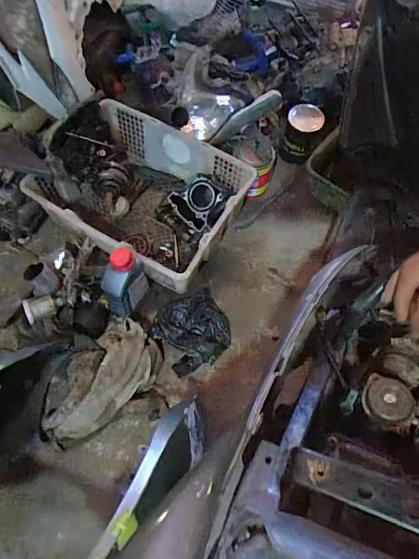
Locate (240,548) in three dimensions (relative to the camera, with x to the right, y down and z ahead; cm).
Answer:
(2.2, 19.2, 29.5)

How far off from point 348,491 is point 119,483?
64.9 cm

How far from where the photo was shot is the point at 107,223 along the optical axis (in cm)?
114.9

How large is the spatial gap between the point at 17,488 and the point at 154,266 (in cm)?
53.4

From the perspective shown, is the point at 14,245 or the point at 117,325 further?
the point at 14,245

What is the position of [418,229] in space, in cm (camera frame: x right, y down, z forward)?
(44.7, -10.7, 88.3)

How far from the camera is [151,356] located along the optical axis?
954mm

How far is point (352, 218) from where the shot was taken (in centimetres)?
97.6

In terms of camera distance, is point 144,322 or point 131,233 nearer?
point 144,322

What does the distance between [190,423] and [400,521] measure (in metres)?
0.448

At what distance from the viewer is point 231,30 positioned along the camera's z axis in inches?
48.36

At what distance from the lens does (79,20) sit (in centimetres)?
100.3

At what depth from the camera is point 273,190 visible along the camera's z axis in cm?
118.2

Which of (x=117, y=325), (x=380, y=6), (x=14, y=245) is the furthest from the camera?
(x=14, y=245)

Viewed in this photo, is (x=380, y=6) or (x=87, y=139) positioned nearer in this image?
(x=380, y=6)

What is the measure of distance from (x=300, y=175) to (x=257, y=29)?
0.476 metres

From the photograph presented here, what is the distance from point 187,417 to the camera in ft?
2.385

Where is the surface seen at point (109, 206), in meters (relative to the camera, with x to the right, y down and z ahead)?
(-0.278, -0.201, 1.147)

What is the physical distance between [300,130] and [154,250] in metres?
0.521

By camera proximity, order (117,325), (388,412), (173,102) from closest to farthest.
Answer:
1. (388,412)
2. (117,325)
3. (173,102)

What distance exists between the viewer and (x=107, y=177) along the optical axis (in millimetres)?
1110

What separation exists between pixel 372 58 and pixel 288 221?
0.471m

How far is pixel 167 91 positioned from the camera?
1.260 m
